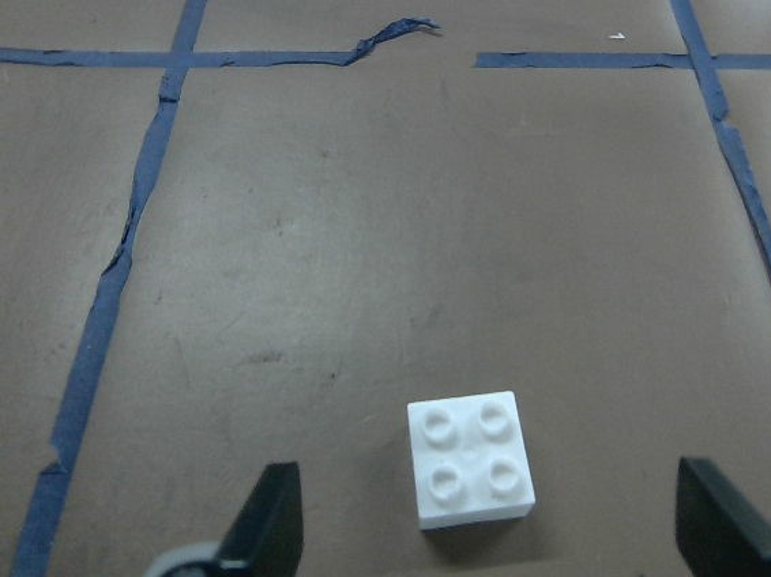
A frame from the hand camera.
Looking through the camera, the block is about 17 cm away.
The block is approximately 3 cm in width.
